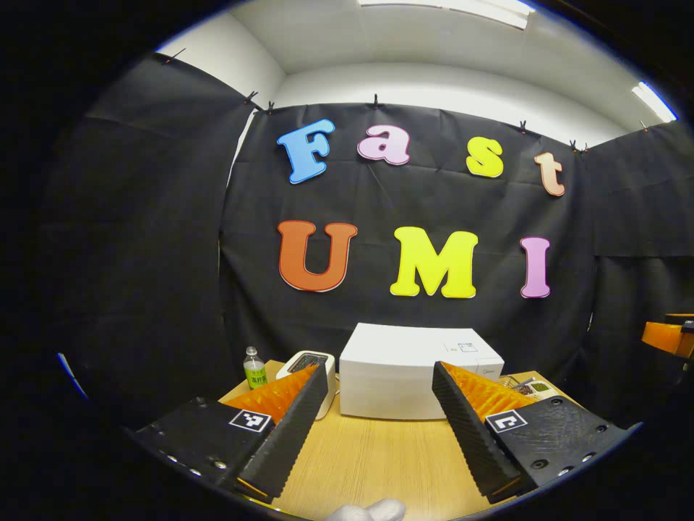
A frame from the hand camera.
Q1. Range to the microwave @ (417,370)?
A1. It's roughly 0.421 m from the lens.

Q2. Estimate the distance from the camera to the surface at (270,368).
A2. The surface at (270,368) sits about 0.715 m away.

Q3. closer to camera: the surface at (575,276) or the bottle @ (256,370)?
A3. The bottle @ (256,370), I think.

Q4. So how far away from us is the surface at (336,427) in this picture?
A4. Looks like 0.436 m.

